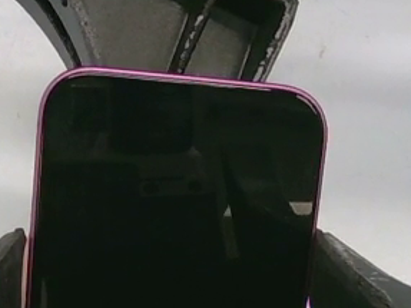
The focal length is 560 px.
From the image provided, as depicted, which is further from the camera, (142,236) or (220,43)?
(220,43)

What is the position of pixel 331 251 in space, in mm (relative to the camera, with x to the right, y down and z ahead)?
(29, 23, 131)

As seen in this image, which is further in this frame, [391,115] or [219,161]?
[391,115]

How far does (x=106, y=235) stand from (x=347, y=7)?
11.92 inches

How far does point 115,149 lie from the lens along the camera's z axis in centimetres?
12.7

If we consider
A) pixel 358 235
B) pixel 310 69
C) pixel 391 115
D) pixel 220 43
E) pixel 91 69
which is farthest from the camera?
pixel 310 69

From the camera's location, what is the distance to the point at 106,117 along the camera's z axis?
0.416ft

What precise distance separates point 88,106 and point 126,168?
1.6 centimetres

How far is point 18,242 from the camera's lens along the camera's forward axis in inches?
5.29

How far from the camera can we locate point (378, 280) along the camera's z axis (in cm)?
11.1

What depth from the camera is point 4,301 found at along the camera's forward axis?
0.115 metres

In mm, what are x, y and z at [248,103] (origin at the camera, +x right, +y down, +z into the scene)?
(10, -12, 133)

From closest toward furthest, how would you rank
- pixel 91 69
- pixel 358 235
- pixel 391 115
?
pixel 91 69 < pixel 358 235 < pixel 391 115

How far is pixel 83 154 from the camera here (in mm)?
126

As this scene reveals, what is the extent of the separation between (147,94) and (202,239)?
1.43 inches

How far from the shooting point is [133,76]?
0.419 feet

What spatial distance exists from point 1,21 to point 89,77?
1.196 ft

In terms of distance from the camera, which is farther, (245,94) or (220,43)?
(220,43)

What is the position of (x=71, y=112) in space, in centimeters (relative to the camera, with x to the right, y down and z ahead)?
(-3.0, -0.9, 12.5)

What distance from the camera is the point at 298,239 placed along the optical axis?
5.39 inches

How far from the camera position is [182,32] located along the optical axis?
0.538 ft

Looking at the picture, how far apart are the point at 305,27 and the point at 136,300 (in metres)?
0.290
